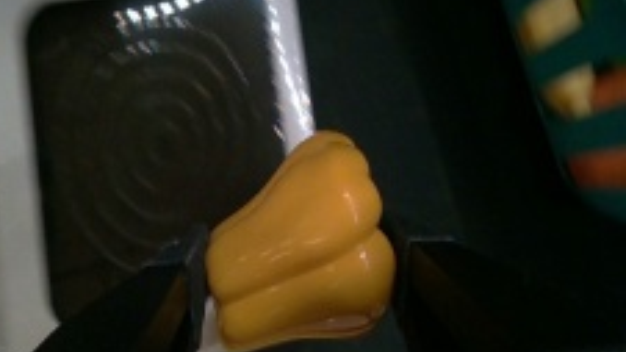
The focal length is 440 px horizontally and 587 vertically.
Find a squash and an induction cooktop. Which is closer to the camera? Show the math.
Squash: pixel (303, 245), depth ≈ 11.6 cm
Induction cooktop: pixel (84, 126), depth ≈ 18.8 cm
Compare the depths: 11.6 < 18.8
Closer to the camera: squash
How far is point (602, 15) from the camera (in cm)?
18.7
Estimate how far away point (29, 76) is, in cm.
18.5
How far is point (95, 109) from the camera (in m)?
0.190
